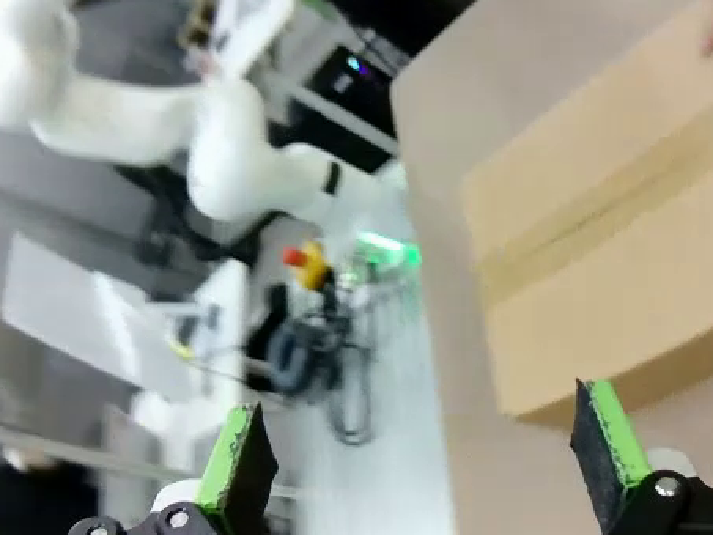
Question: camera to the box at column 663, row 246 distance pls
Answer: Around 0.360 m.

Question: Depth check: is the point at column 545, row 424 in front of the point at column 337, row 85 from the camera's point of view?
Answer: Yes

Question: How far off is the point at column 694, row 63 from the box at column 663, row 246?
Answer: It's about 0.153 m.

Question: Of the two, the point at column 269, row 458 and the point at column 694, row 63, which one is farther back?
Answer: The point at column 694, row 63, it's more distant.

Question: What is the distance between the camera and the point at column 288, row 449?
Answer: The point at column 288, row 449 sits about 1.048 m away.

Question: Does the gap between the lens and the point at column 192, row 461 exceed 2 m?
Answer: No

